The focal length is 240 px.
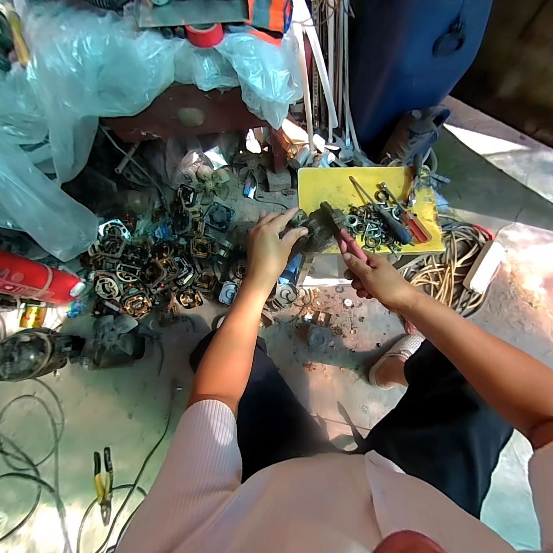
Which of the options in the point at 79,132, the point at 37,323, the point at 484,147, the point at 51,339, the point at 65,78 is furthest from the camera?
the point at 484,147

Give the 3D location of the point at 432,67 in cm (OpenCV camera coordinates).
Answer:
(50.5, -67.8, 76.5)

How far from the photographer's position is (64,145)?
0.417 meters

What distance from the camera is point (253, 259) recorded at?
375 millimetres

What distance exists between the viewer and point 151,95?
374 mm

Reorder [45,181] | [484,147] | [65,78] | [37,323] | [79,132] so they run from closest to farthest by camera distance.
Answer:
[65,78] < [79,132] < [45,181] < [37,323] < [484,147]

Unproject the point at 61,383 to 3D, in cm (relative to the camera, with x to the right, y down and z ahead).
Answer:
(-77.2, 38.4, 84.9)

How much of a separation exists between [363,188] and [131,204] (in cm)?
92.3

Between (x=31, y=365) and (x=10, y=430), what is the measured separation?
0.293m

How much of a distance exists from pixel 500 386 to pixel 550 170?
150.0cm

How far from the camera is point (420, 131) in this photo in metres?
0.867

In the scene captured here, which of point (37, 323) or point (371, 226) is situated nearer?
point (371, 226)

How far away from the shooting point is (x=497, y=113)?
1.047 metres

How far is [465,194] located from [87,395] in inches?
70.71

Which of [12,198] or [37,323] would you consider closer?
[12,198]

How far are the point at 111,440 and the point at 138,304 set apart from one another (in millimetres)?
458

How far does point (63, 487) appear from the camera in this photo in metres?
0.741

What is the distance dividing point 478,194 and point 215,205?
1.256 metres

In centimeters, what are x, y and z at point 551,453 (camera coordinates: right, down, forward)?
(26.6, 17.1, 22.8)

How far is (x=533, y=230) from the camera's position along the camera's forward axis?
107.2 cm

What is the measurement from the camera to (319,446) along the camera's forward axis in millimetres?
485

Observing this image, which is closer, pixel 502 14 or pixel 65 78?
pixel 65 78

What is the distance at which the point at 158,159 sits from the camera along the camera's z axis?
1027 mm
